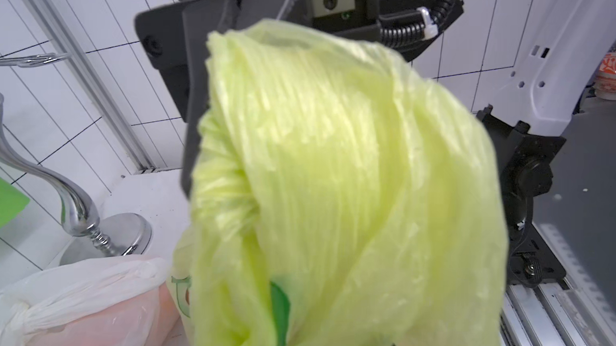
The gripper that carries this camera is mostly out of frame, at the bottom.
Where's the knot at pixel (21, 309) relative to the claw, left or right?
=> left
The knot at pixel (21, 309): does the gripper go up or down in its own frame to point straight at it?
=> down
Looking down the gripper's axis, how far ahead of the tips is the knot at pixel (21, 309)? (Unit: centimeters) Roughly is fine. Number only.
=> 13
